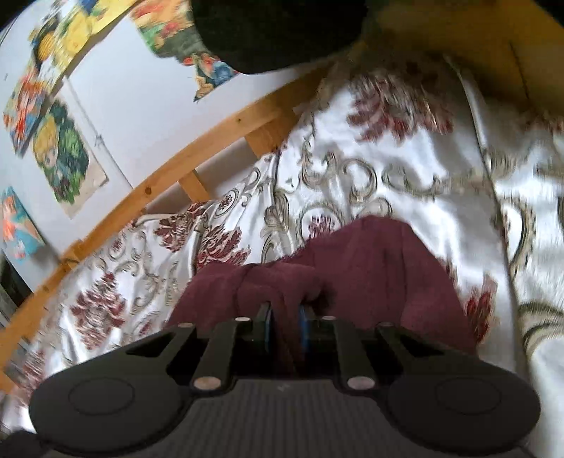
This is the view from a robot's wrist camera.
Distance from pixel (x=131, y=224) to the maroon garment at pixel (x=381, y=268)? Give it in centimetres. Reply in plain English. About 64.1 centimeters.
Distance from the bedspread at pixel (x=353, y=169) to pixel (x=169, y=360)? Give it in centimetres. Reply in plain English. About 26.7 centimeters.
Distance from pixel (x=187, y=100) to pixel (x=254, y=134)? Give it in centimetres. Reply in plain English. About 20.5 centimeters.
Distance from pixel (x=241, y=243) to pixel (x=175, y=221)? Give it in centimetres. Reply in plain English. About 32.2 centimeters.
